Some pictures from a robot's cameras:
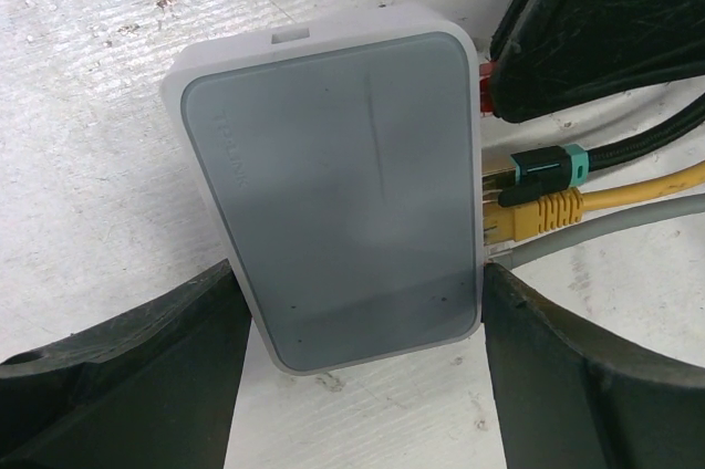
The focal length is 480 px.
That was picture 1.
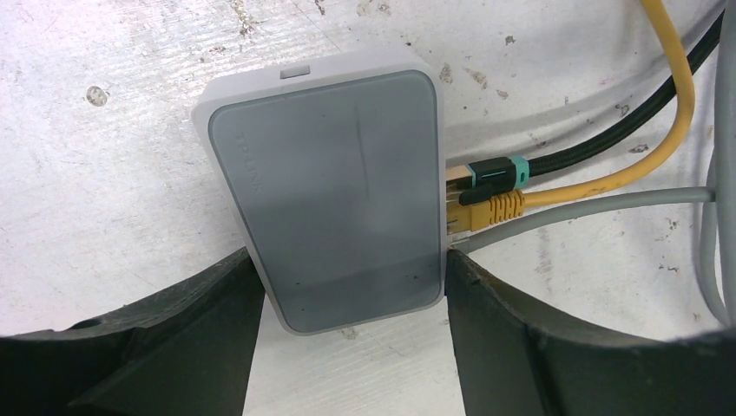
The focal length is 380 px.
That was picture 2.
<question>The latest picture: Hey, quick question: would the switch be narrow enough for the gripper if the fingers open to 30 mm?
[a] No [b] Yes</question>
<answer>[a] No</answer>
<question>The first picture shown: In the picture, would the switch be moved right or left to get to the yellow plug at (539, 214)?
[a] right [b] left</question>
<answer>[a] right</answer>
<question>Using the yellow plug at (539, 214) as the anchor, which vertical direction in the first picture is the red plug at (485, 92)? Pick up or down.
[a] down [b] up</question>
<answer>[b] up</answer>
